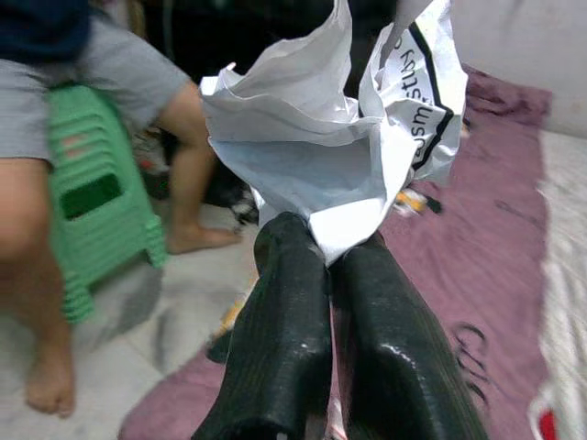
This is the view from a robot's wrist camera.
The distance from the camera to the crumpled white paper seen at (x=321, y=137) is 9.4cm.
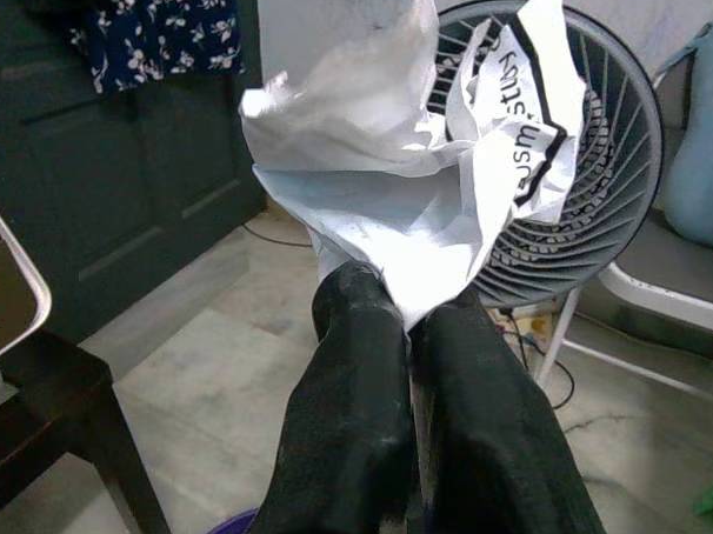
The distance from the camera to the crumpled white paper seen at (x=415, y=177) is 10.0cm.
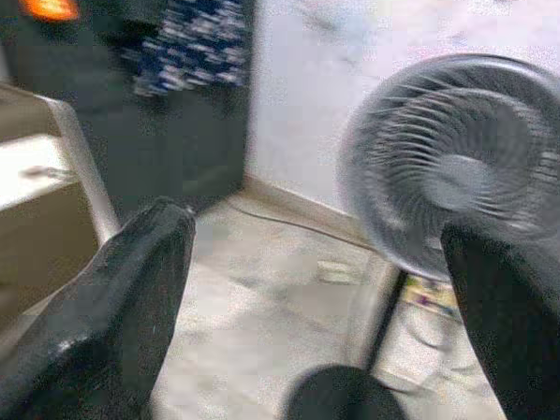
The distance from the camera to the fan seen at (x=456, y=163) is 40.9cm.
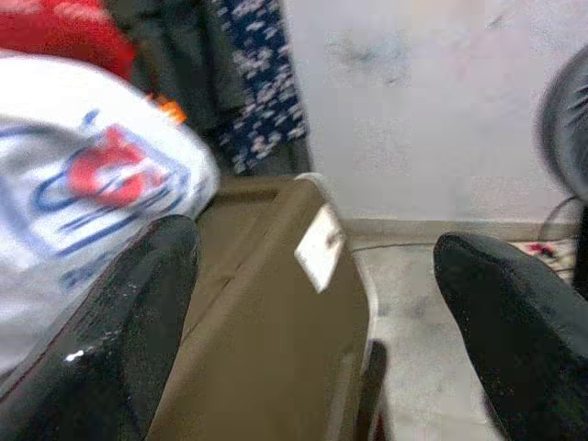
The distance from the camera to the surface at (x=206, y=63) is 85.6cm.
